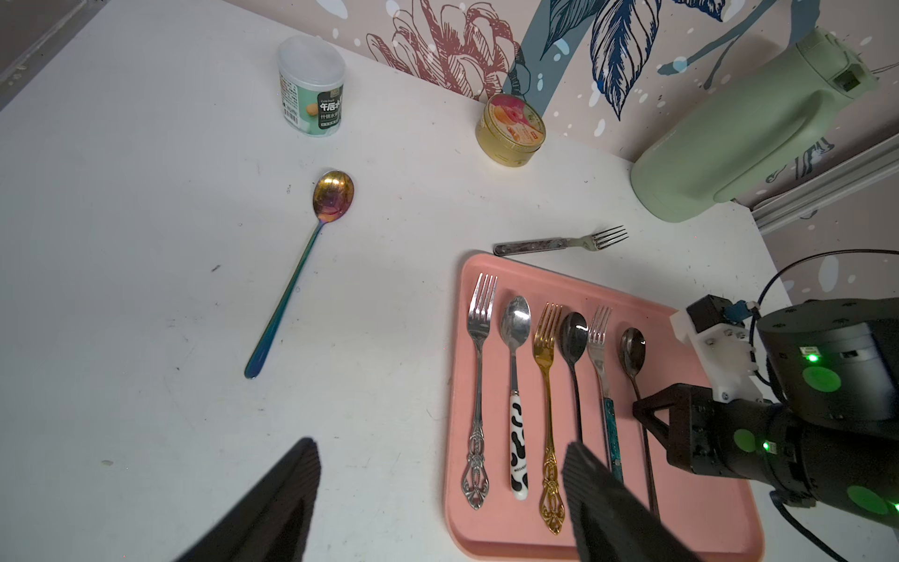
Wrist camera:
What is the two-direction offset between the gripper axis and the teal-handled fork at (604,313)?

right by 21.3 cm, then down by 14.3 cm

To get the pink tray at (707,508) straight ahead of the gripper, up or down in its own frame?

down

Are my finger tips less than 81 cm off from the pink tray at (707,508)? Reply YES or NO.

YES

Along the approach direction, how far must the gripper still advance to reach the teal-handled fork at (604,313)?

28.9 cm

